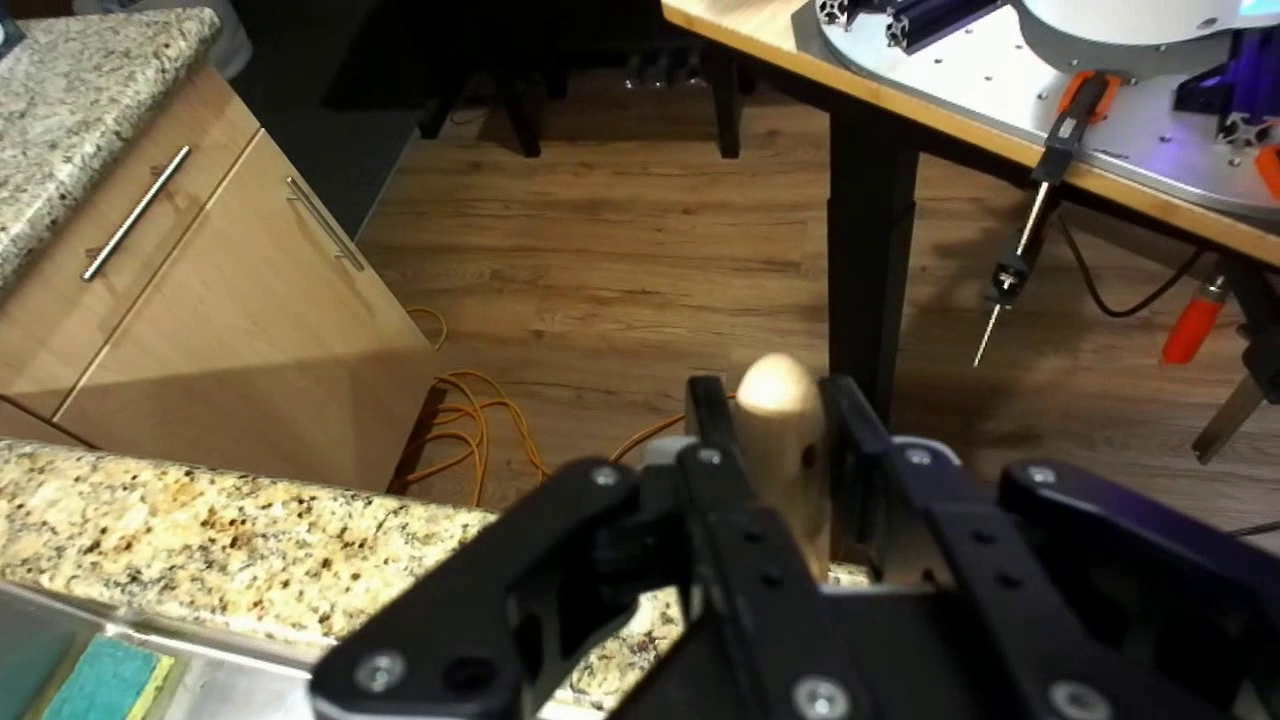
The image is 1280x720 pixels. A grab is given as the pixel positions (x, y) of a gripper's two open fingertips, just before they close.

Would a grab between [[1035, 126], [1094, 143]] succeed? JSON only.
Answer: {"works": true}

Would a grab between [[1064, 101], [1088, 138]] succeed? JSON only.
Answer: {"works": false, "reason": "finger_hits_object"}

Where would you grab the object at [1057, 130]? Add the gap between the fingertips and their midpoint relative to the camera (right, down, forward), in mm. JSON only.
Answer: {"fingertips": [[1036, 115], [1105, 131]], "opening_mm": 42, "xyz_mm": [274, -153, 472]}

